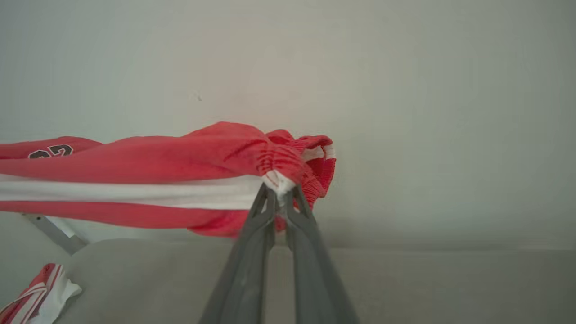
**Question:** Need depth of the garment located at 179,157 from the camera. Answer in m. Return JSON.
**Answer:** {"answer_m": 0.122}

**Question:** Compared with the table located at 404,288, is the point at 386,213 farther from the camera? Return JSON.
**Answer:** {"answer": true}

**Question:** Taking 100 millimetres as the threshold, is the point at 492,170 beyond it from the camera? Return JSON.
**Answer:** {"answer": true}

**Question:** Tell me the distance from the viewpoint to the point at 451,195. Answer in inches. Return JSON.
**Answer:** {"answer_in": 14.2}

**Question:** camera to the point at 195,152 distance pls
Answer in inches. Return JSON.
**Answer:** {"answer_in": 4.7}

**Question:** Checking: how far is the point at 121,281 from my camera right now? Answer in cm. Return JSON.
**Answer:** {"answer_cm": 38.5}

